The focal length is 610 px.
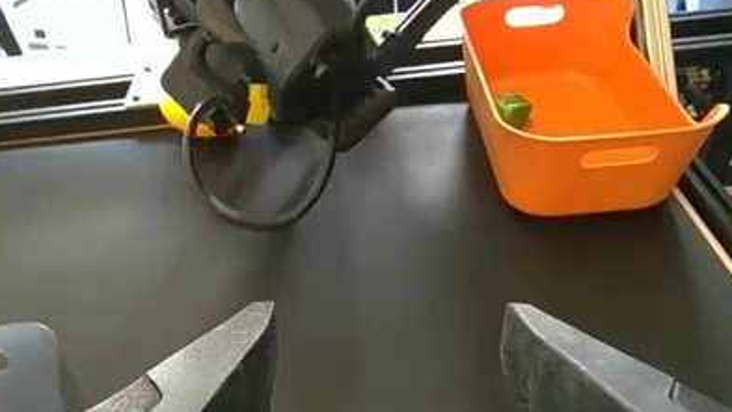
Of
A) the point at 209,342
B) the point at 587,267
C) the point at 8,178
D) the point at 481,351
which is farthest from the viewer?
the point at 8,178

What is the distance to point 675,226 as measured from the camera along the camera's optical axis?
417mm

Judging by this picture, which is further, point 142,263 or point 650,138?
point 142,263

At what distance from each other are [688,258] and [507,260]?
0.115m

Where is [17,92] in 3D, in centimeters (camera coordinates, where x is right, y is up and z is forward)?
(-34.5, 11.2, 58.3)

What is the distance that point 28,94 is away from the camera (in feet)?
1.910

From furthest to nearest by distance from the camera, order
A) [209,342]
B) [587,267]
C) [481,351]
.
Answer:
1. [587,267]
2. [481,351]
3. [209,342]

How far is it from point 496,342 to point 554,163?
4.63 inches

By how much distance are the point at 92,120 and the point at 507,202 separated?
0.374m

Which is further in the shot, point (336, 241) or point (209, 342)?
point (336, 241)

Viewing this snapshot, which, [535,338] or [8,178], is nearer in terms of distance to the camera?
[535,338]

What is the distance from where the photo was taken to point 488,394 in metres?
0.329

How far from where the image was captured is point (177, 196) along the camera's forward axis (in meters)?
0.471

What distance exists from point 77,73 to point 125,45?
6.7 centimetres

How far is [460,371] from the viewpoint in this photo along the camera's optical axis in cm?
34.0

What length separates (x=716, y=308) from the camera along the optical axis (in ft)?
1.196

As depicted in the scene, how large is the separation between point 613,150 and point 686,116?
0.087 m

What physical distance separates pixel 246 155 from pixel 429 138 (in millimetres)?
153

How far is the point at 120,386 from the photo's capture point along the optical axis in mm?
344

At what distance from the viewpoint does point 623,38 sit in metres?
0.502

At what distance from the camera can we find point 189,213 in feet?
1.492

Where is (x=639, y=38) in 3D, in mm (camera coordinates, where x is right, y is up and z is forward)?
(220, 135, 498)

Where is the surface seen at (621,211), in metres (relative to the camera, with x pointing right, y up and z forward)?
(0.179, -0.004, 0.431)
